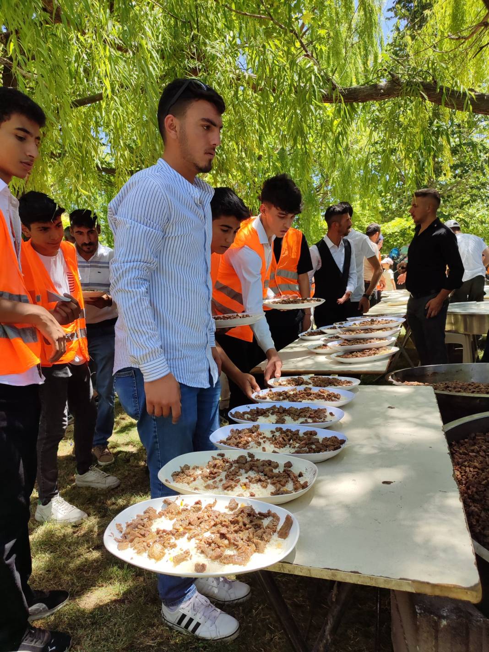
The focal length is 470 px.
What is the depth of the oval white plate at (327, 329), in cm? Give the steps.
Edges: (317, 329), (336, 326)
True size ≈ 17.3 cm
Size in the image = sqrt((336 - 317)^2 + (329 - 326)^2) = 19 px
Depth = focal length * true size / size in the image = 470 * 17.3 / 19 = 427.9 cm
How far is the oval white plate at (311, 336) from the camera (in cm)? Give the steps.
Edges: (299, 337), (326, 334)
True size ≈ 22.5 cm
Size in the image = sqrt((326 - 299)^2 + (337 - 334)^2) = 27 px
Depth = focal length * true size / size in the image = 470 * 22.5 / 27 = 391.7 cm
